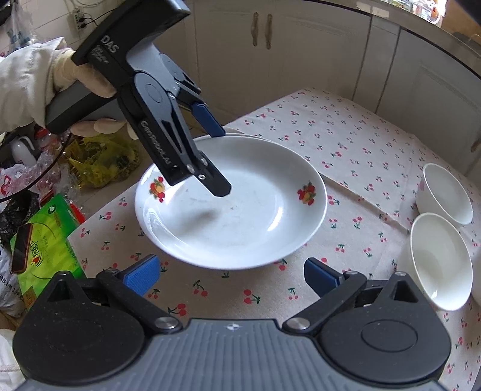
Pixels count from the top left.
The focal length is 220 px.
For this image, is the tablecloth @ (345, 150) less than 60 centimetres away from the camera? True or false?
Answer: true
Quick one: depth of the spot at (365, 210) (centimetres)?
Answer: 24.8
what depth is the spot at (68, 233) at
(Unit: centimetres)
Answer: 47.7
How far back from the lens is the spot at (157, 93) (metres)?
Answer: 0.145
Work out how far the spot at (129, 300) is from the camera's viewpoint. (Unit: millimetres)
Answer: 66
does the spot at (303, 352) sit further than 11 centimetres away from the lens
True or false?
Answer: false
